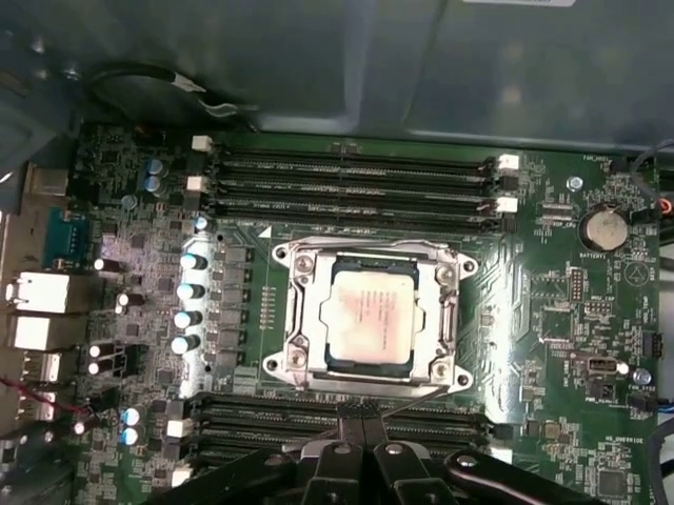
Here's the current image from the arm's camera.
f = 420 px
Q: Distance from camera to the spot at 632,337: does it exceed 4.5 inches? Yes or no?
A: yes
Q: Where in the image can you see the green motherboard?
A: 548,347
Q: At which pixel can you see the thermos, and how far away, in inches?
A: not found
